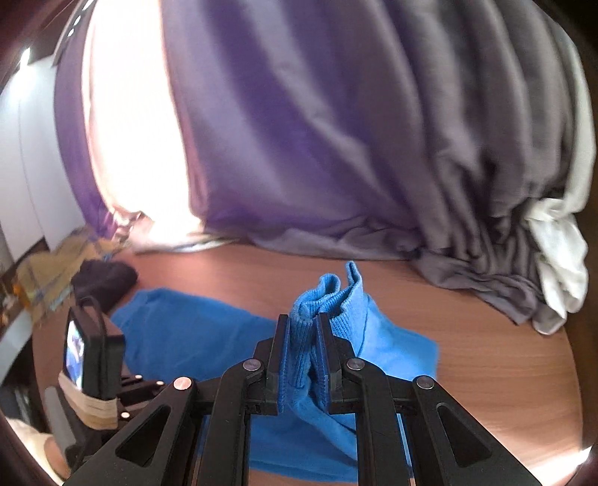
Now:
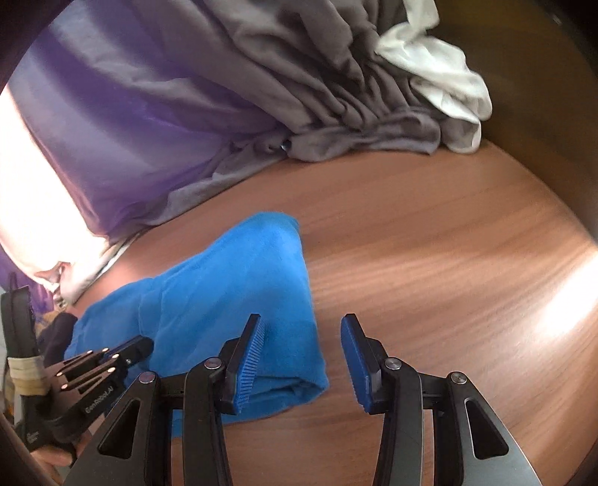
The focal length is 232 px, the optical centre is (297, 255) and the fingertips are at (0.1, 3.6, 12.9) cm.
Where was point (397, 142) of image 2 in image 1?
[501, 302]
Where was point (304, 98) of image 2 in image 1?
[454, 229]
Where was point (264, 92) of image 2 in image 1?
[430, 210]
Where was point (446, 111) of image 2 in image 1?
[547, 298]
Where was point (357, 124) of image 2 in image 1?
[480, 270]
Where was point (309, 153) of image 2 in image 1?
[432, 274]
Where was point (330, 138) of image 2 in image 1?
[453, 269]
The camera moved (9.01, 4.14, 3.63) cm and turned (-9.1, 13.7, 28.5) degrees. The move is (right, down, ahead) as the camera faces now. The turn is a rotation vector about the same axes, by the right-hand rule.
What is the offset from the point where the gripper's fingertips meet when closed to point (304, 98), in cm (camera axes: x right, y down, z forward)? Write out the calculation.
Same point in image 1: (454, 229)
Lens distortion: too large to triangulate
Depth by eye ~ 24.9 cm
Right of the camera ~ 1.0 cm
Down from the camera ~ -20.4 cm
Offset = (right, down, depth) - fingertips = (1.0, -20.4, 24.9) - (0.1, 3.6, 12.9) = (0.9, -24.0, 12.0) cm
Would the fingertips close on that exact spot? no
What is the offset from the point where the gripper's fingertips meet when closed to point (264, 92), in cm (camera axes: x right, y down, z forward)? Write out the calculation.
Same point in image 1: (430, 210)
Lens distortion: too large to triangulate
Depth by eye ~ 23.3 cm
Right of the camera ~ -4.0 cm
Down from the camera ~ -20.3 cm
Offset = (right, down, depth) - fingertips = (-4.0, -20.3, 23.3) - (0.1, 3.6, 12.9) = (-4.1, -23.9, 10.4) cm
Would the fingertips close on that exact spot? no
